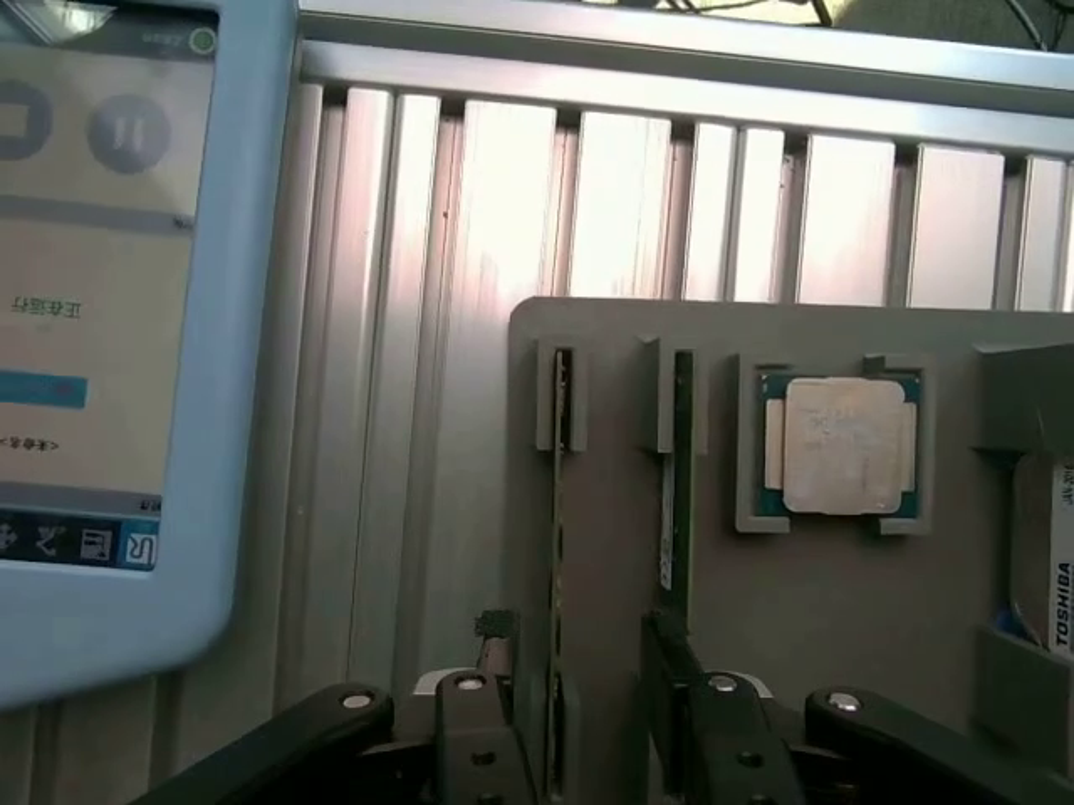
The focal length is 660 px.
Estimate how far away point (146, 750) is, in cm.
21.7
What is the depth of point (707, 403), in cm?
21.7
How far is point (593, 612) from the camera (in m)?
0.217
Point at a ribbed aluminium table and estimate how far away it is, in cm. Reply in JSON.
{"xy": [806, 220], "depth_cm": 22.7}
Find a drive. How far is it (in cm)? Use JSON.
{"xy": [1056, 572], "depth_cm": 19.7}
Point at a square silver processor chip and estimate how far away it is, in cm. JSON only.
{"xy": [839, 443], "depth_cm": 20.7}
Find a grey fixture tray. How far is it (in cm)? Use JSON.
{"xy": [806, 587], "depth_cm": 22.0}
